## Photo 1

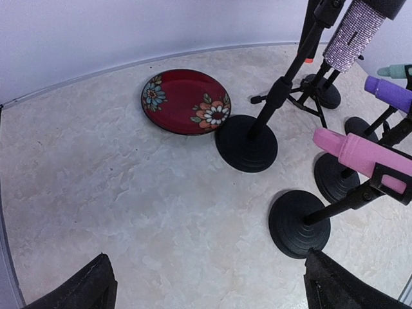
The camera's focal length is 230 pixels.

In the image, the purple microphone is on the right.
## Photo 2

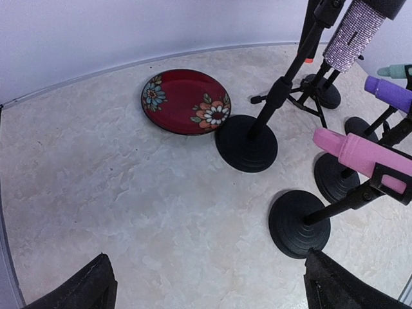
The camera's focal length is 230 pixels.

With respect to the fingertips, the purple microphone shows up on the right side of the frame.
